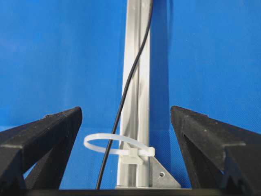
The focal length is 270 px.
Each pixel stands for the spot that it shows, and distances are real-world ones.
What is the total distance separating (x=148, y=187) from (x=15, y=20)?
0.303 meters

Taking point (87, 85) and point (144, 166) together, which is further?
point (87, 85)

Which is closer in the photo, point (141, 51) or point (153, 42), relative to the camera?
point (141, 51)

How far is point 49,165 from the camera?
117mm

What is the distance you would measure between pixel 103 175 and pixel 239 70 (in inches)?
7.94

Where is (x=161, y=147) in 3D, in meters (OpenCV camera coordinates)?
(0.035, 0.049, 0.287)

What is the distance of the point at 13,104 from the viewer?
1.056 feet

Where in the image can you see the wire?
[130, 75]

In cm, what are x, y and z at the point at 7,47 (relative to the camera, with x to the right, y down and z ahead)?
(-16.5, -7.4, 36.1)

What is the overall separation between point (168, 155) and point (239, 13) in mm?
218

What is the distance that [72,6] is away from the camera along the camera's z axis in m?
0.385

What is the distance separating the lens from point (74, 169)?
283 mm

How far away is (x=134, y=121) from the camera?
10.84 inches

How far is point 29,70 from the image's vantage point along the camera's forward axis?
0.342 metres

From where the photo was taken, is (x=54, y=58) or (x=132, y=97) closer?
(x=132, y=97)

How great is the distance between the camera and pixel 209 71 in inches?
12.73

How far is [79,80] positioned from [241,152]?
270 mm

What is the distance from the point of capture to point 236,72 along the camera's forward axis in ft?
1.051
